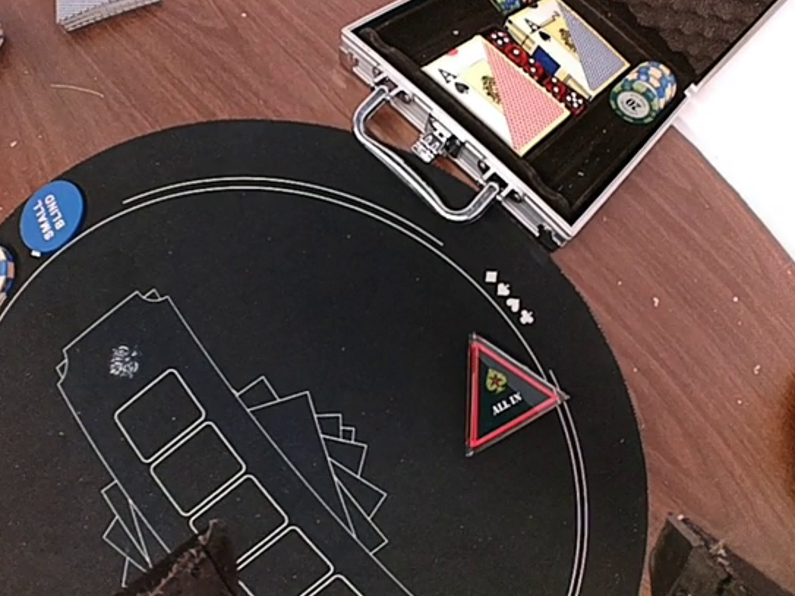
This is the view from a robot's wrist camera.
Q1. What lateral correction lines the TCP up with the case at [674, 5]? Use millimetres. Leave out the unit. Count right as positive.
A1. 183

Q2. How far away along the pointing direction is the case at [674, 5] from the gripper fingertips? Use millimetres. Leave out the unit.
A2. 325

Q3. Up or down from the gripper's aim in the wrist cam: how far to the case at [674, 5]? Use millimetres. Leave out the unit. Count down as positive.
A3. -169

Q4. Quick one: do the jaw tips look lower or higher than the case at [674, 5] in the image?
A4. lower

